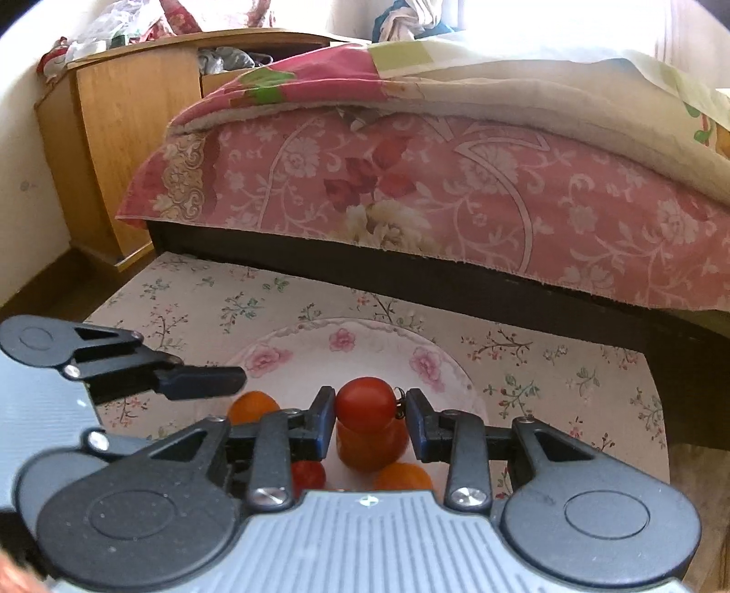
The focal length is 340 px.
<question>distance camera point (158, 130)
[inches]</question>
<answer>That's 24.2 in.</answer>
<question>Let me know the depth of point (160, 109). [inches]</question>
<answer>I'd estimate 23.3 in.</answer>
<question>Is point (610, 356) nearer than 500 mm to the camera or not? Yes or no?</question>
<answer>Yes.</answer>
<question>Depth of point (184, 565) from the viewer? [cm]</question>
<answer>Maybe 3.5 cm.</answer>
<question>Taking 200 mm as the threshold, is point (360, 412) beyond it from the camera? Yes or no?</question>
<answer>No.</answer>
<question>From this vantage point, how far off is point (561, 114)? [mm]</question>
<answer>Roughly 189 mm from the viewpoint.</answer>
